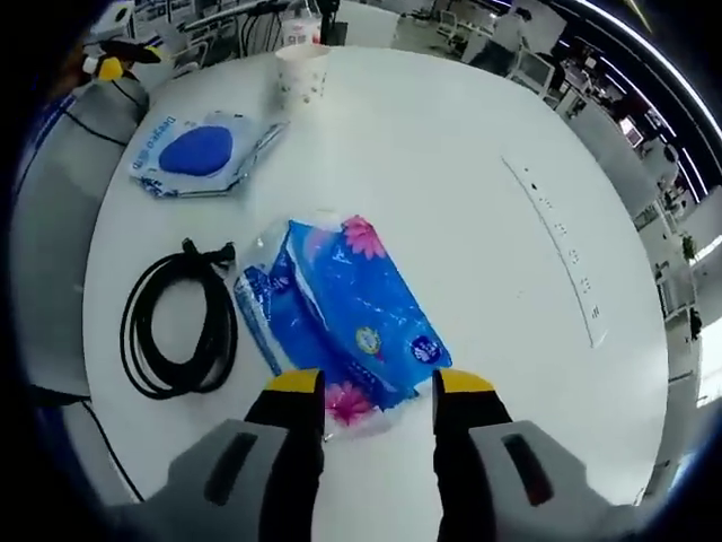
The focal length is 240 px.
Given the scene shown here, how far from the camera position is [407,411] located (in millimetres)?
143

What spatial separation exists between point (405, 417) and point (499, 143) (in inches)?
14.88

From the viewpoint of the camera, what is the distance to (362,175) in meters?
0.217

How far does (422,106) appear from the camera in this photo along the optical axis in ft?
0.986

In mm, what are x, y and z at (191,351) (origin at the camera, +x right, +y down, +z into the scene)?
(-132, 64, 131)

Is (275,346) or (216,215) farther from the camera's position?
(216,215)

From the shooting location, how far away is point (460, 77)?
0.420 m

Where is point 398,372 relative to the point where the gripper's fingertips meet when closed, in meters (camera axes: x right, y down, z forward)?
(0.006, 0.010, 0.007)

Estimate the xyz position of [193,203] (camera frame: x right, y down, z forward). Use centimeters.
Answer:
(-16.9, -5.8, 17.7)

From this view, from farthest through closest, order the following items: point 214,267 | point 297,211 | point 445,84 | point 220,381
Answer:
point 445,84 → point 297,211 → point 214,267 → point 220,381

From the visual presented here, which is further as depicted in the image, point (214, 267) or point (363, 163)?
point (363, 163)

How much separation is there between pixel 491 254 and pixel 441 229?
0.181 ft

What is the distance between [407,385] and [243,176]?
0.199 metres

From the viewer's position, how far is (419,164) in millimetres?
239

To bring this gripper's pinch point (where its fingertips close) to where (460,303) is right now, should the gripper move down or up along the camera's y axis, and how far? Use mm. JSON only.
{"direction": "up", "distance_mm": 24}

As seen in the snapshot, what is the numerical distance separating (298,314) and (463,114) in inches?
15.03

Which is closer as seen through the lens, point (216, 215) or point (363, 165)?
point (216, 215)

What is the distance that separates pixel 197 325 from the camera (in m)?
0.140

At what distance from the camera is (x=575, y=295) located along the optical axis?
0.695ft

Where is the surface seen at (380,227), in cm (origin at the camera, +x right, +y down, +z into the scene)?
(0.8, -3.1, 19.7)

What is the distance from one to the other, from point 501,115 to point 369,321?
47.7 centimetres

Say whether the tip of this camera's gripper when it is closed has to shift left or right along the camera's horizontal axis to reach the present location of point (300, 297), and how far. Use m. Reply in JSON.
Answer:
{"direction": "left", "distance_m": 0.055}

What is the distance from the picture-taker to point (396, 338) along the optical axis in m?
0.144

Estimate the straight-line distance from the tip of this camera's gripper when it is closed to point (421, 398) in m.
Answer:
0.050

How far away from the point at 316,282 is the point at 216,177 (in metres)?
0.149

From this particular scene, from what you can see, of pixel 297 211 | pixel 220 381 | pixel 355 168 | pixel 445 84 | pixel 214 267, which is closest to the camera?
pixel 220 381

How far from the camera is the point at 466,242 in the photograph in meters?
0.207
